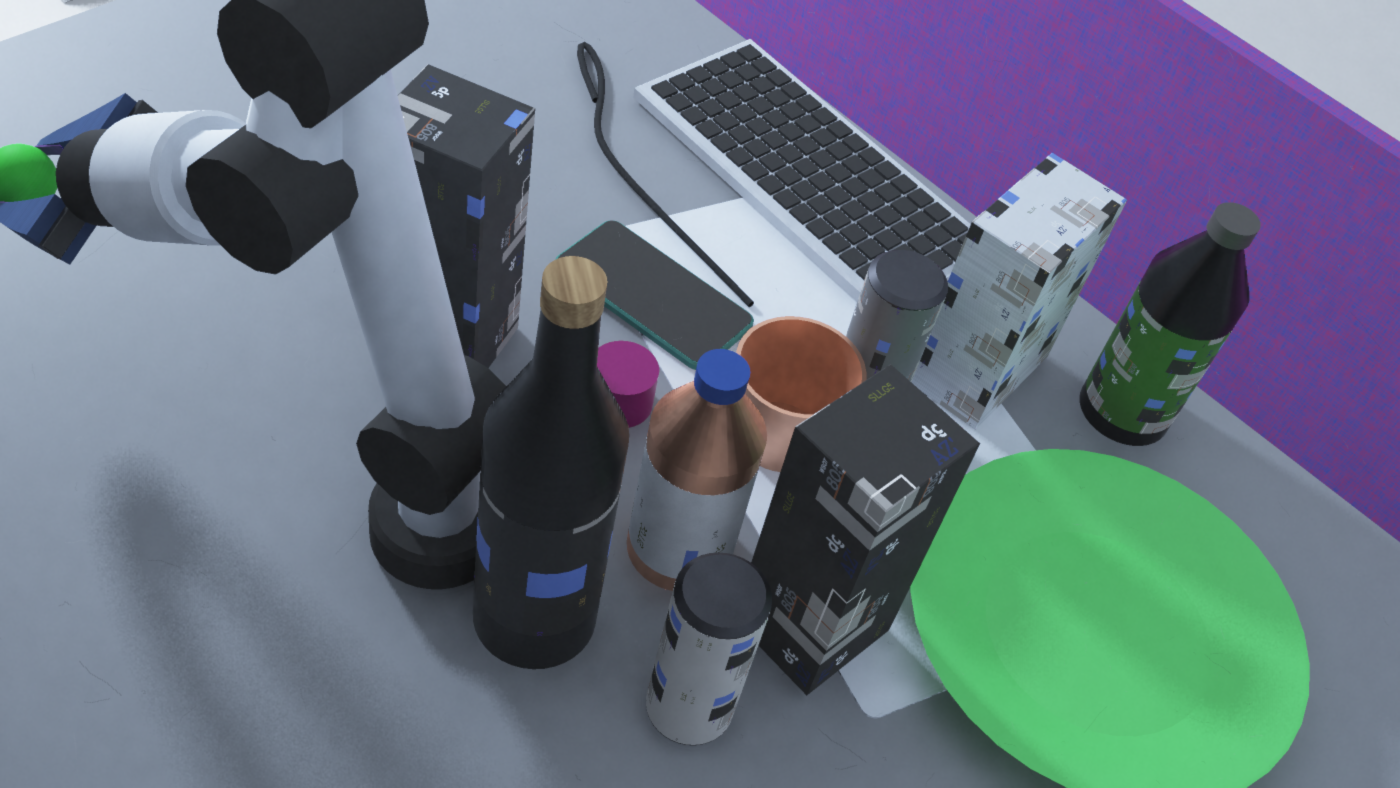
Operator: Tell me which of the can near (707, 647) and the box near (1015, 287) is more distant from the lens. Tell me briefly.
Robot: The box sits farther back.
Operator: I'd like the distance from the camera to the surface at (1299, 672). Round it. Tell me briefly.
Robot: The camera is 0.93 m from the surface at (1299, 672).
Operator: I want to know how far the bottle near (696, 470) is from the camera. Round it. Tell me briefly.
Robot: 0.84 m, roughly.
Operator: How far into the scene is the surface at (348, 11), counting from the camera? Round it. Tell me briefly.
Robot: Its depth is about 0.65 m.
Operator: Which is the far one, the surface at (1246, 58) or the surface at (658, 382)? Tell me briefly.
Robot: The surface at (1246, 58) is deeper.
Operator: What is the depth value of the surface at (846, 243)? Round it. Tell me briefly.
Robot: 1.13 m or so.
